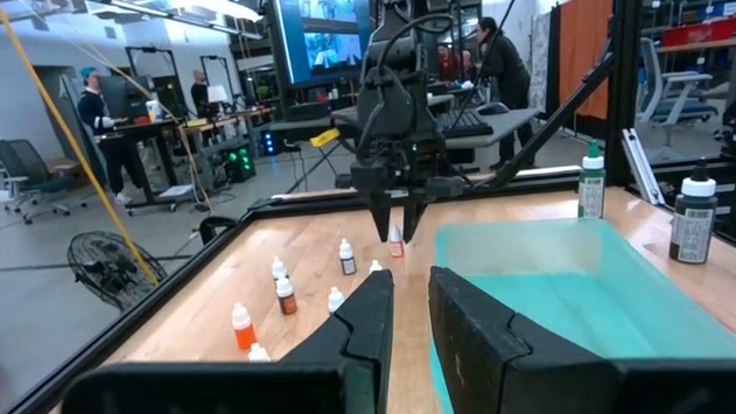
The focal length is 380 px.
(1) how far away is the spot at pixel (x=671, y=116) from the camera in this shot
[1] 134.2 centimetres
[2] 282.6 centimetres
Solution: [2]
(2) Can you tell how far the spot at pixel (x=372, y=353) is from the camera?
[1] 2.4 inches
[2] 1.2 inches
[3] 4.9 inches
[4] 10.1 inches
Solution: [1]
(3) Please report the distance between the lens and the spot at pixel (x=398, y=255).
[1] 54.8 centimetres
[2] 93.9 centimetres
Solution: [1]
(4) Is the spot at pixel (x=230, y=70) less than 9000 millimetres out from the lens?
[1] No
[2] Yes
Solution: [2]
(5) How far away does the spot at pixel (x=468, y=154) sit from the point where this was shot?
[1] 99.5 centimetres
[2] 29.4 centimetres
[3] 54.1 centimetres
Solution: [1]
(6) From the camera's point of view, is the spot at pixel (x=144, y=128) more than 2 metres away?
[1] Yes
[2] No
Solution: [1]
